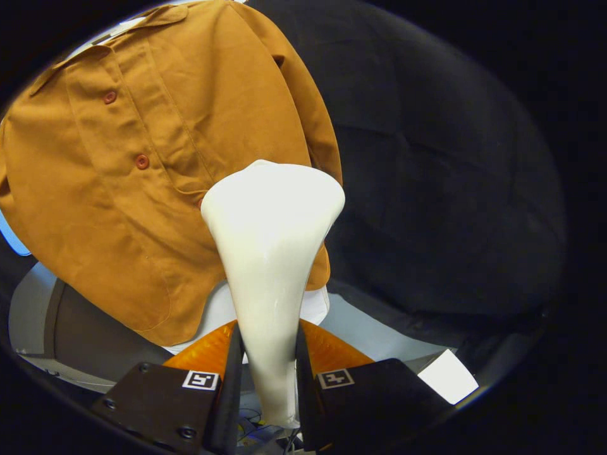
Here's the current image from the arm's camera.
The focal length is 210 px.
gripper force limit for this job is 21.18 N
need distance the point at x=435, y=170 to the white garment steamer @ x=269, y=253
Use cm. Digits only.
58.4
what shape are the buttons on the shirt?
round
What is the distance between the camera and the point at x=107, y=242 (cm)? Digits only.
15.4
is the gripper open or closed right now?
closed around the white object
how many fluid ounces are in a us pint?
there are 16 us fluid ounces in a us pint.
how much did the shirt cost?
can't tell from the photo
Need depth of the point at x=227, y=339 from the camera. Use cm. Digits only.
10.1
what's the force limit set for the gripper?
it's set to 21.18 N.
